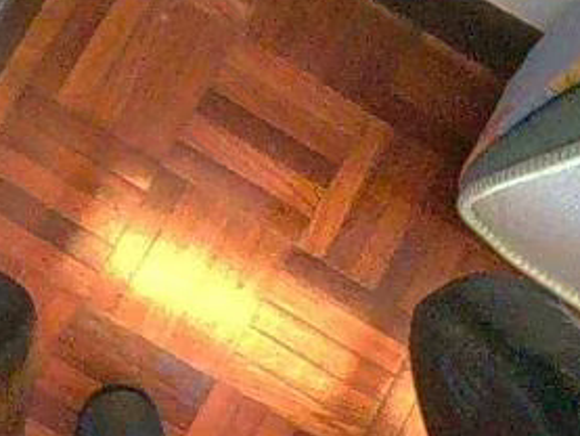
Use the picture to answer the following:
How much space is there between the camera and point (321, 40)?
0.708 meters

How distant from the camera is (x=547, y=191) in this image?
0.534 m

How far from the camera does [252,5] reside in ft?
2.298

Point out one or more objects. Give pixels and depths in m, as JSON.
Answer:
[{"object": "parquet floor", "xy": [202, 208], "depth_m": 0.671}]

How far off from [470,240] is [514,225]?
8.0 centimetres

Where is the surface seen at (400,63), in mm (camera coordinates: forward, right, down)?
(718, 87, -123)

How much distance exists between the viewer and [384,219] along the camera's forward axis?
2.302ft

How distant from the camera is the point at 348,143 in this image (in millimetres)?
703

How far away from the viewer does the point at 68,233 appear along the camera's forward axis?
64.3 cm

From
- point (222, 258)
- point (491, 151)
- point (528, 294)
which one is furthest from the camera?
point (222, 258)

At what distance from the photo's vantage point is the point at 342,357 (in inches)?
26.88

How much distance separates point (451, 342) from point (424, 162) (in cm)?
62.4

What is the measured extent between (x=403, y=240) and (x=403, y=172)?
0.177ft

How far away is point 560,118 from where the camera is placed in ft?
1.626

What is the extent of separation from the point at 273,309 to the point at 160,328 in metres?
0.090

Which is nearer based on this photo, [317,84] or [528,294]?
[528,294]

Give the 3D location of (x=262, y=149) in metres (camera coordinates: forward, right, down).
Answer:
(0.688, -0.023, -0.053)

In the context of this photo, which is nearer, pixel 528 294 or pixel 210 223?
pixel 528 294
